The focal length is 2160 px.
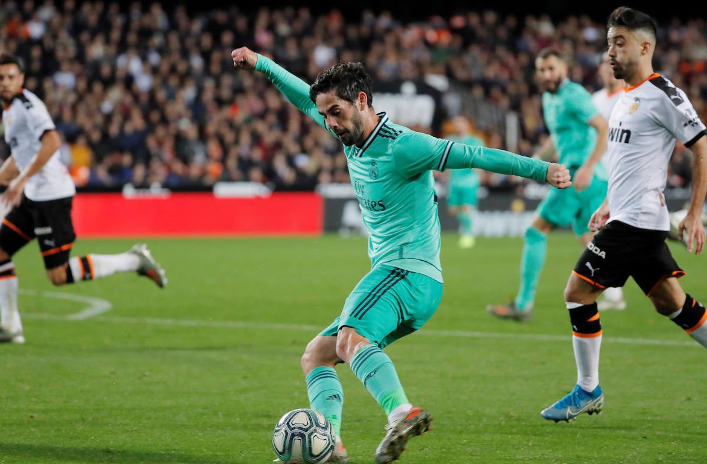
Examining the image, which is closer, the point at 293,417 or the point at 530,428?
the point at 293,417

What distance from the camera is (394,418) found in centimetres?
867

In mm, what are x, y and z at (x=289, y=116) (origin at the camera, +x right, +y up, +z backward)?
(-1586, 2831, -53053)

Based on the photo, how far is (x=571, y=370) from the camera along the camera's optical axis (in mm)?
15314

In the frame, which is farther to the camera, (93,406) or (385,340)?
(93,406)

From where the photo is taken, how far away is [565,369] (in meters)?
15.4

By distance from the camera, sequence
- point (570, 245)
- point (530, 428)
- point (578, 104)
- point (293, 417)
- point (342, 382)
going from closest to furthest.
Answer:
point (293, 417) → point (530, 428) → point (342, 382) → point (578, 104) → point (570, 245)

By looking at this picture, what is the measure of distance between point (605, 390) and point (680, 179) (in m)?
40.4

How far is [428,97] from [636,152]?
42.8m

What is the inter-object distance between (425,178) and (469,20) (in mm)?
54809

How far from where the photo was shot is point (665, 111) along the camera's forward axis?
11.8 m

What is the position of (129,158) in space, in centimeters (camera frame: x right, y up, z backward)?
(-476, 157, -4594)

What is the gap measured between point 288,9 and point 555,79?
131 feet

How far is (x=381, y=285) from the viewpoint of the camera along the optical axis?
9.65 m

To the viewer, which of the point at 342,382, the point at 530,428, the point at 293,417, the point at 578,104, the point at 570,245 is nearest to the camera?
the point at 293,417

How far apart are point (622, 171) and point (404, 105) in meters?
42.0

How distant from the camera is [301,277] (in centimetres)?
2921

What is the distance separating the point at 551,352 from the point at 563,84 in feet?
11.3

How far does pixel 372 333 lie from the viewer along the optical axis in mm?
9463

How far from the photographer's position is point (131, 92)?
165 ft

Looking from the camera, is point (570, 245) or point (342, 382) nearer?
point (342, 382)

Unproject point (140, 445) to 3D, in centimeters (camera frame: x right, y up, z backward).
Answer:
(-105, -105, -1065)

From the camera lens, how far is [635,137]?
12025 mm
